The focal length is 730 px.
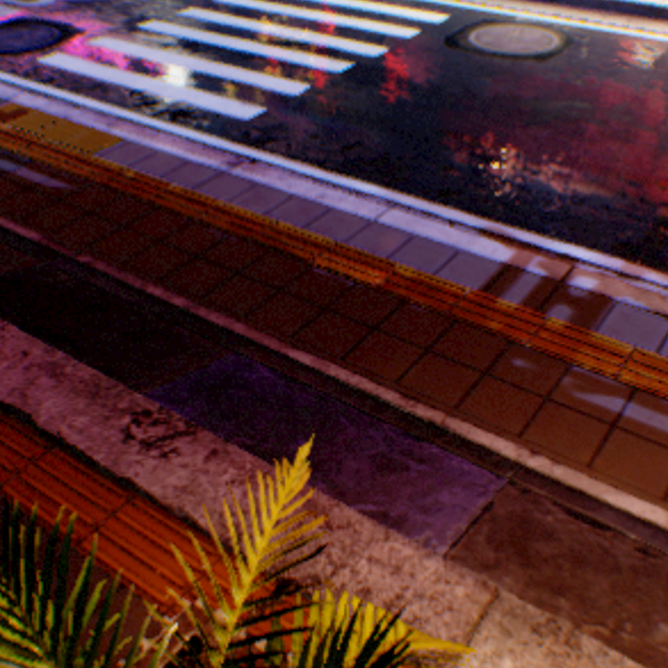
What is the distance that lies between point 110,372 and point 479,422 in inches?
72.2

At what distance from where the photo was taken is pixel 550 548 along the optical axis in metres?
2.81

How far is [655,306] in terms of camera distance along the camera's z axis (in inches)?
170

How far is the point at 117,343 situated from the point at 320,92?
476 centimetres

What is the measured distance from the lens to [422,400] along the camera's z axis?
3710 mm

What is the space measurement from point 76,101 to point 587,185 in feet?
16.7

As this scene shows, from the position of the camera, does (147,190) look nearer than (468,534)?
No

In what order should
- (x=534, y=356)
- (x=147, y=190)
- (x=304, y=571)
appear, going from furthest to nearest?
(x=147, y=190) > (x=534, y=356) > (x=304, y=571)

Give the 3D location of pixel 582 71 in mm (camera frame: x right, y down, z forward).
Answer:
(2684, -2793, 8140)

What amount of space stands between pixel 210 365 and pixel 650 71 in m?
6.63

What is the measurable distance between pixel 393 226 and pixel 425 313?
1.03m

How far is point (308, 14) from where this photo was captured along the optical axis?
1001 centimetres

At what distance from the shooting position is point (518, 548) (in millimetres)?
2784

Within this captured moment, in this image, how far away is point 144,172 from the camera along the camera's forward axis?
5.85 meters

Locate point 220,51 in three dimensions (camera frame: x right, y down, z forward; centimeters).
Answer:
(-134, -327, 887)

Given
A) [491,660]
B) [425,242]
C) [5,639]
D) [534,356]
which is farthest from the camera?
[425,242]

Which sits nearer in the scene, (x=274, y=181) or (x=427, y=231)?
(x=427, y=231)

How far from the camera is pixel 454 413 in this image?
3626 millimetres

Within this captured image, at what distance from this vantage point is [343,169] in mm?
6323

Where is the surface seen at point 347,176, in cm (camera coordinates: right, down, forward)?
(11, -129, 622)

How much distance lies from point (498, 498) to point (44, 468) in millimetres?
1955

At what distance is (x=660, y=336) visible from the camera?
4099 mm

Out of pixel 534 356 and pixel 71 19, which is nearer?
pixel 534 356
